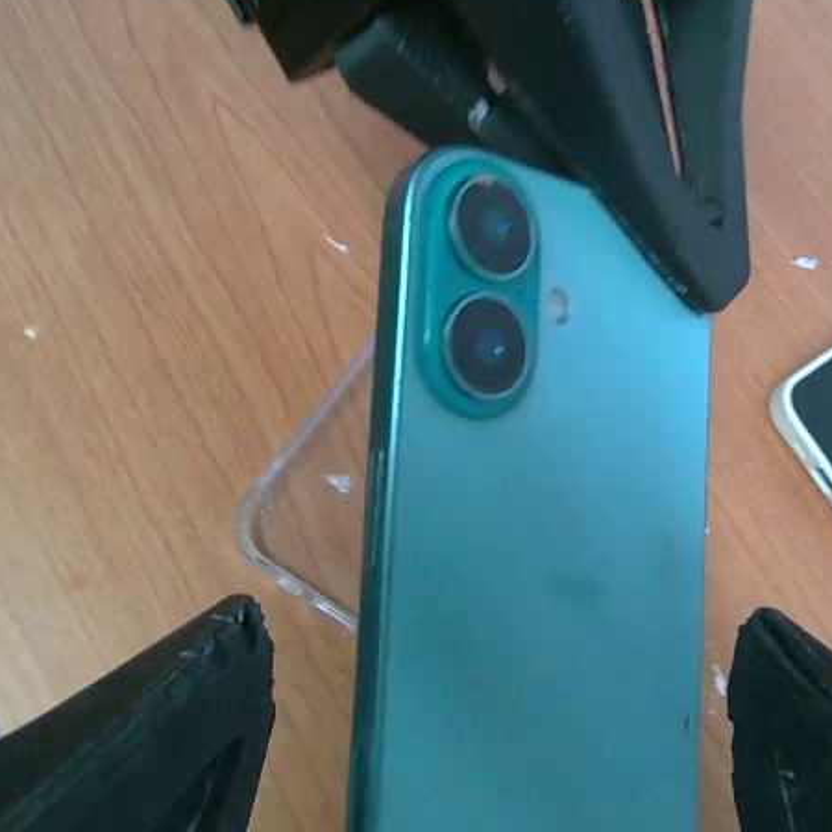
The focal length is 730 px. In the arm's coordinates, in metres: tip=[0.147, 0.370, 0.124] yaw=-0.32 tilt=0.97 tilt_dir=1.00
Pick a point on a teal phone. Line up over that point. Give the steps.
Teal phone: pixel (531, 629)
Spot straight below the gripper: (474, 642)
Offset right in the image ~ 0.010 m
Offset up in the image ~ 0.003 m
Image right, in the arm's axes = (cos(yaw), sin(yaw)) = (cos(-0.32), sin(-0.32)) = (0.949, -0.315)
Image up, in the arm's axes = (-sin(yaw), cos(yaw)) = (0.315, 0.949)
Move = offset right * image right + offset up * image up = 0.010 * (0.949, -0.315) + 0.003 * (0.315, 0.949) = (0.010, 0.000) m
New position = tip + move = (0.147, 0.370) + (0.010, 0.000) = (0.157, 0.370) m
Length of the move = sqrt(0.010**2 + 0.000**2) = 0.010 m
Lined up already (within 0.02 m)? 0.010 < 0.02, so yes
